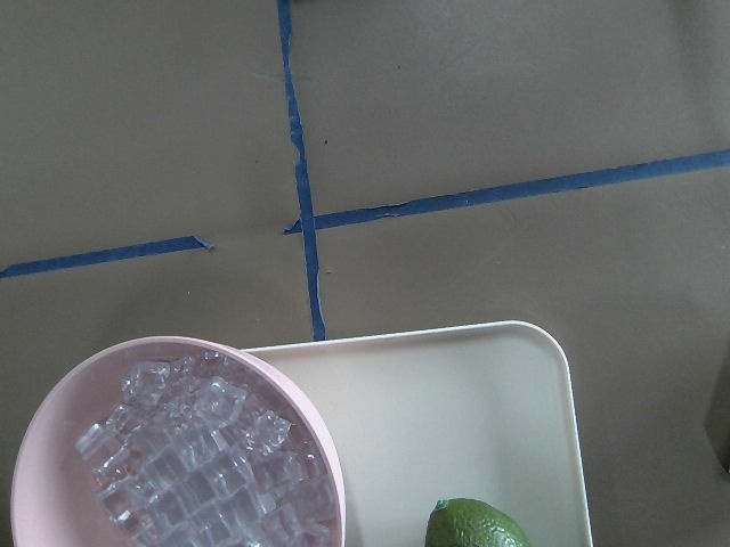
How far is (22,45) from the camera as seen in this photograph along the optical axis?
0.445 meters

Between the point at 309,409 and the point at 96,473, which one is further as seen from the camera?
the point at 96,473

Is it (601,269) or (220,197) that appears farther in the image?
(220,197)

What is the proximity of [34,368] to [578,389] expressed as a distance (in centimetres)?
41.9

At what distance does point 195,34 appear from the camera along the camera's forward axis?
0.414m

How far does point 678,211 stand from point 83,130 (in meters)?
0.449

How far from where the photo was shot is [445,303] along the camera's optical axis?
0.369m

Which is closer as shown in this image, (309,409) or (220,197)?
(309,409)

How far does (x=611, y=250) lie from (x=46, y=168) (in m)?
0.442

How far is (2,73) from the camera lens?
447 millimetres

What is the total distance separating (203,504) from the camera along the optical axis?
0.333 m

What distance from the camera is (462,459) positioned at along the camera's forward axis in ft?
1.176

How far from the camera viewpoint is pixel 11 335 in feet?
1.425

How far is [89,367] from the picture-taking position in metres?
0.310

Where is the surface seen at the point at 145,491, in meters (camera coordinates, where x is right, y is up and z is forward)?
(-0.144, -0.143, 0.342)

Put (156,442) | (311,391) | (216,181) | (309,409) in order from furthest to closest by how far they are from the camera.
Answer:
(216,181) > (311,391) > (156,442) > (309,409)

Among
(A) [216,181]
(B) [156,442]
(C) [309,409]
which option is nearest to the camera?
(C) [309,409]

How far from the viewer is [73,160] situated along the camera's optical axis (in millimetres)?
430

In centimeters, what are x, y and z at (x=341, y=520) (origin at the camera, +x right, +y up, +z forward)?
(-1.3, -13.5, 28.6)

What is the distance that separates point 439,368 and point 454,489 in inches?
3.22

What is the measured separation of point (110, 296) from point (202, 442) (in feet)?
0.517

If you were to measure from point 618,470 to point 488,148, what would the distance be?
231 millimetres

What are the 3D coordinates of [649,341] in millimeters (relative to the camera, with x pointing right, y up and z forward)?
(185, -45, 344)
